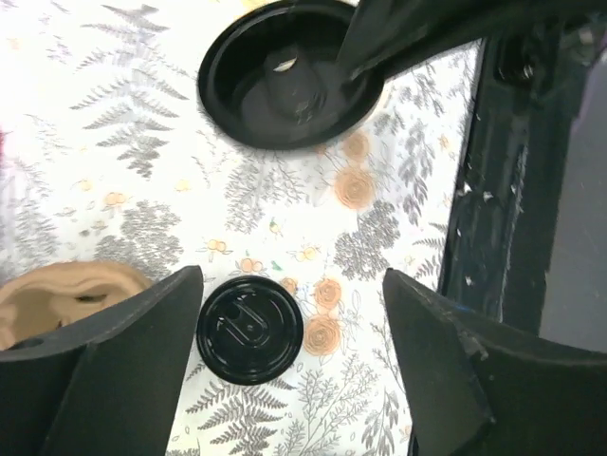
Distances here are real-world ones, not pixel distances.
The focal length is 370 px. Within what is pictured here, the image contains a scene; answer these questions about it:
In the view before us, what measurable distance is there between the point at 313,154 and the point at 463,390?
30.2 centimetres

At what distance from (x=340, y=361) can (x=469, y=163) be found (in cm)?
24.5

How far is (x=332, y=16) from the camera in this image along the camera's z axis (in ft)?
0.57

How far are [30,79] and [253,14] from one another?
0.24 meters

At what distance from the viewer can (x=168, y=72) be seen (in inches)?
13.16

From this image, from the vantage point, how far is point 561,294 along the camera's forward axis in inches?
16.28

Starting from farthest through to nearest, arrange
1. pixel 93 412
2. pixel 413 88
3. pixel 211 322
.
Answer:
pixel 413 88 → pixel 211 322 → pixel 93 412

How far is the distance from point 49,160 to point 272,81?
0.777 ft

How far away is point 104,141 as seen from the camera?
324 mm

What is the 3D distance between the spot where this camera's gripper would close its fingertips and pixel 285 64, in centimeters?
11.1

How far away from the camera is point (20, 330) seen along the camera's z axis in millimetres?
254

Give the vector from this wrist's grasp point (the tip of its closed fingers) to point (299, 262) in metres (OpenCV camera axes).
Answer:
(0.004, 0.012, 0.207)

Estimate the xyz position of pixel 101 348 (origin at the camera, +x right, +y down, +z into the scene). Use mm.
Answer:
(-38, 23, 73)

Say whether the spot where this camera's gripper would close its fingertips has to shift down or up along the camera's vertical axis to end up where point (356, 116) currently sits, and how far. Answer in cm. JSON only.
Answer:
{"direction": "up", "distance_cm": 6.7}

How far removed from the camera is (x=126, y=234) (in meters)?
0.33

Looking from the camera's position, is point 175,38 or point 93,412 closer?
point 93,412

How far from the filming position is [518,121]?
1.326 feet

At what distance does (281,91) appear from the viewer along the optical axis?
0.605 feet

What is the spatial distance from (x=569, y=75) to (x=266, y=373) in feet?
1.50

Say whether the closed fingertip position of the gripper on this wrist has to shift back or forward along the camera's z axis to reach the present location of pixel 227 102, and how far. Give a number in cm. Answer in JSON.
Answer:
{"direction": "forward", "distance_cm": 3.1}

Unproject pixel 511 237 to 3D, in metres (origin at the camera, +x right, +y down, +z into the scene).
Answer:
(0.234, 0.006, 0.401)

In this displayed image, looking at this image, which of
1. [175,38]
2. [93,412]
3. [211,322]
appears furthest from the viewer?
[175,38]

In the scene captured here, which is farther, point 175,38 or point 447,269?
point 447,269

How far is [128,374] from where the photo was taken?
0.08 metres

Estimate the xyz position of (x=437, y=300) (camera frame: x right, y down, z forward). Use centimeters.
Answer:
(4.0, 2.0, 10.5)

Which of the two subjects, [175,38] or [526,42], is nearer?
[175,38]

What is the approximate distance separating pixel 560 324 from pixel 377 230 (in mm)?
243
